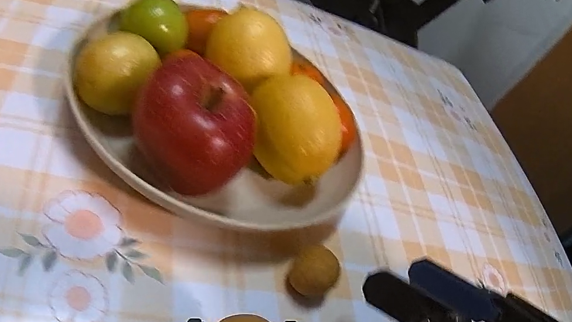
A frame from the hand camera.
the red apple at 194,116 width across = 57 mm
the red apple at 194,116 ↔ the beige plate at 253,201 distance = 73 mm
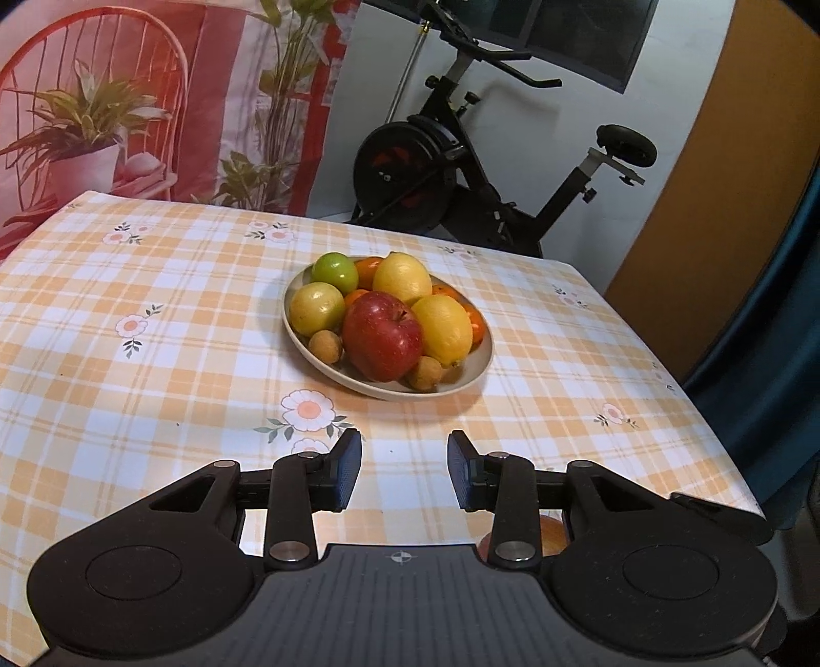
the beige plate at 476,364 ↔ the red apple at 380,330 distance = 110 mm
